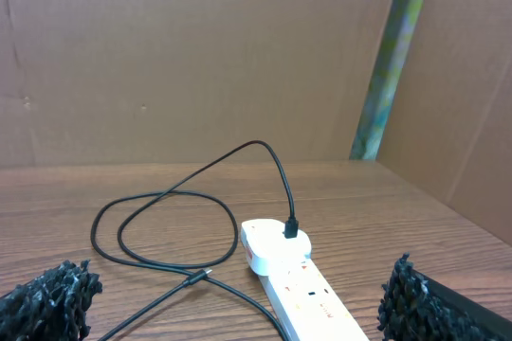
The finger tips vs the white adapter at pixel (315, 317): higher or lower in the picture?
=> higher
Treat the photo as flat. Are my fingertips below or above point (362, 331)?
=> above
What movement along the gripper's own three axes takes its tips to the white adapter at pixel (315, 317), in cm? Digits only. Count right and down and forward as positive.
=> (7, 17, 13)
